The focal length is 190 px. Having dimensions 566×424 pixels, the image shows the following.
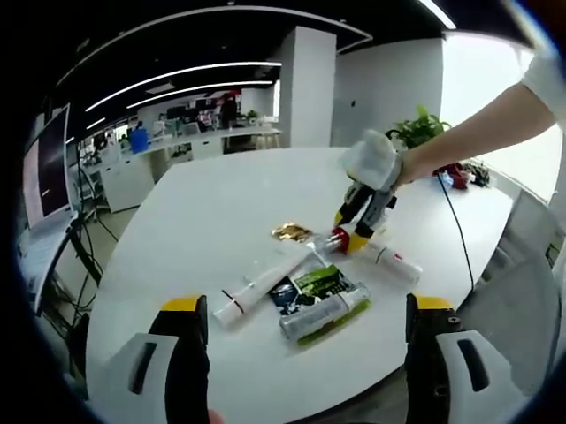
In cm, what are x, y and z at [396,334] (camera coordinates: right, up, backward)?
(12.7, -15.7, -19.0)

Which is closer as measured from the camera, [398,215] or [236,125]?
[398,215]

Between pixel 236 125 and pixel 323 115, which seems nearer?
pixel 323 115

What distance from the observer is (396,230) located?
40.2 centimetres

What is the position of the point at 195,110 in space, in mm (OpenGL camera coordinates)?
(-2766, 2763, -3681)

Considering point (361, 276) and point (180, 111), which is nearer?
point (361, 276)

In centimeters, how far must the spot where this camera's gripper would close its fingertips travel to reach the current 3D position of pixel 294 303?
13.3

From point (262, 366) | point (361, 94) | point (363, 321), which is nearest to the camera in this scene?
point (262, 366)

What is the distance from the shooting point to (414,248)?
0.344 metres

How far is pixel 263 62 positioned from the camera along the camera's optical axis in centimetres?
342.5

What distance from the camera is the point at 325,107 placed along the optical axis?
2596 millimetres

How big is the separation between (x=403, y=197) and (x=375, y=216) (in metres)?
0.383

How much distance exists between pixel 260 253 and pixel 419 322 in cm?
29.1

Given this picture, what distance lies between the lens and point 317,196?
540mm

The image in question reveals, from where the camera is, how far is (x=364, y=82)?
2.425 meters

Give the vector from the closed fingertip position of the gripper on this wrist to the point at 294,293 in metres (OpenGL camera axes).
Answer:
(-0.008, -0.059, -0.128)

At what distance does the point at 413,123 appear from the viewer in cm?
81.9

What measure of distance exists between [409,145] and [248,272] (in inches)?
39.41

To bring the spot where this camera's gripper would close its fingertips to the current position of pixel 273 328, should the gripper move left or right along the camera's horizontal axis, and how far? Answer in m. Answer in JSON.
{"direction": "left", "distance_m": 0.033}

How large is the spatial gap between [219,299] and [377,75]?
10.944ft

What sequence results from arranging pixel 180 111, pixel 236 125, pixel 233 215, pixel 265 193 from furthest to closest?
pixel 180 111 → pixel 236 125 → pixel 265 193 → pixel 233 215

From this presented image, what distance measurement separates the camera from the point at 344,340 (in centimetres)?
19.2

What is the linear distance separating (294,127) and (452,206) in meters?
2.565

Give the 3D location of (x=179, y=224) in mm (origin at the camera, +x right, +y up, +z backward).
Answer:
(-302, -18, -389)

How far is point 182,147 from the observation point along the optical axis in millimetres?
3849

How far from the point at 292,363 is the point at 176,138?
3.620 metres

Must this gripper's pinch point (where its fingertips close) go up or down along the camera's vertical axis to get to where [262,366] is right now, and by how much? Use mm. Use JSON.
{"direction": "down", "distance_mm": 119}
